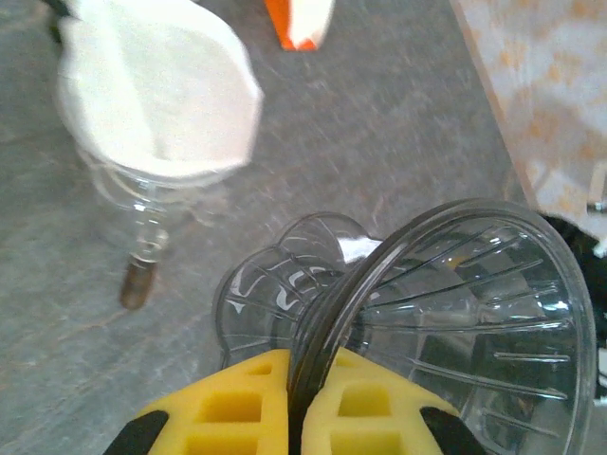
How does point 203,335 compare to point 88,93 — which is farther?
point 203,335

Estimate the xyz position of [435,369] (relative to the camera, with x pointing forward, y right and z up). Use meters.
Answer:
(0.164, 0.061, -0.062)

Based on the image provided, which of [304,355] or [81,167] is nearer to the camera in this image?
[304,355]

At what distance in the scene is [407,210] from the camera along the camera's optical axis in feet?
1.694

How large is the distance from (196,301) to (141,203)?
142mm

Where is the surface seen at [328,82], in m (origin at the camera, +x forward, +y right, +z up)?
(0.507, 0.041, 0.198)

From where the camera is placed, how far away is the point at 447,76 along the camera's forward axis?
0.628 m

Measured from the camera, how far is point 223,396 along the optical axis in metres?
0.070

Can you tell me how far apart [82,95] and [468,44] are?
711 mm

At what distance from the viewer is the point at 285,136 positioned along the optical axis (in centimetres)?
45.6

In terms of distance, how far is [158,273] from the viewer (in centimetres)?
35.7

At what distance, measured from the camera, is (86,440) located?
303 mm

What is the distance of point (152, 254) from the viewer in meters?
0.264

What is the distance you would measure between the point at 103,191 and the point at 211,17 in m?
0.130

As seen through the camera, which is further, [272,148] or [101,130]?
[272,148]

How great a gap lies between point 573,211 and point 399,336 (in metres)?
0.654

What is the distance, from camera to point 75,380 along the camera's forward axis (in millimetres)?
309
